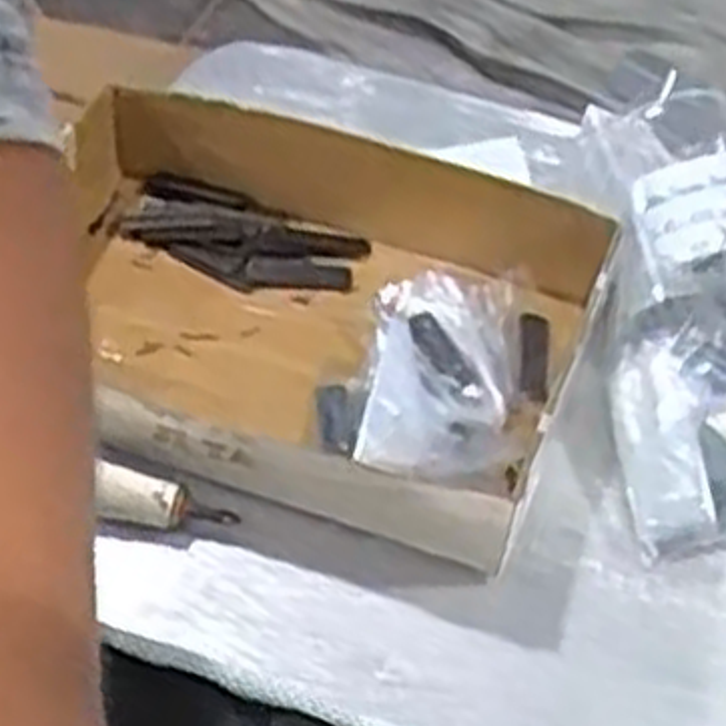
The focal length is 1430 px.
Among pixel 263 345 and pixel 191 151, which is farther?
pixel 191 151

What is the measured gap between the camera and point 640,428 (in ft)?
2.43

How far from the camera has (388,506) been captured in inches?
26.86

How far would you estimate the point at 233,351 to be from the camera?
806 mm

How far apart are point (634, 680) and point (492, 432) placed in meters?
0.15

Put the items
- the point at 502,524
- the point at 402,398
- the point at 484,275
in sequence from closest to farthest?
the point at 502,524, the point at 402,398, the point at 484,275

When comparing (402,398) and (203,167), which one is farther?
(203,167)

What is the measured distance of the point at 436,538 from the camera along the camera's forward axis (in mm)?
689

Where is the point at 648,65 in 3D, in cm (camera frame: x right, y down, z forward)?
(44.9, -46.5, 231.0)

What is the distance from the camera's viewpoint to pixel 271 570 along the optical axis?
2.306 feet

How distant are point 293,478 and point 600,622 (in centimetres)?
16.8

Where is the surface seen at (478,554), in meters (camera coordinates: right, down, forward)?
(0.056, 0.094, 0.695)

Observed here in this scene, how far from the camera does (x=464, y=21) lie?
2363 mm

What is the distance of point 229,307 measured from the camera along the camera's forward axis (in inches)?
32.58

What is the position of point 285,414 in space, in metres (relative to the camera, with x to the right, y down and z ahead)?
(-0.042, 0.028, 0.771)

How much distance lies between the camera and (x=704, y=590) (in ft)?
2.34

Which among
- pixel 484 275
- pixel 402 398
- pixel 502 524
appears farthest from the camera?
pixel 484 275

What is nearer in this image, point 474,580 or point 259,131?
point 474,580

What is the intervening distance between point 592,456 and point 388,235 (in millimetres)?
194

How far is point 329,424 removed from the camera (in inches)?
30.20

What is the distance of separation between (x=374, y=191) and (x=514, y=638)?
0.30 meters

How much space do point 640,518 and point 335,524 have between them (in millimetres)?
154

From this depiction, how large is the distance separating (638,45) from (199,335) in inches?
65.23
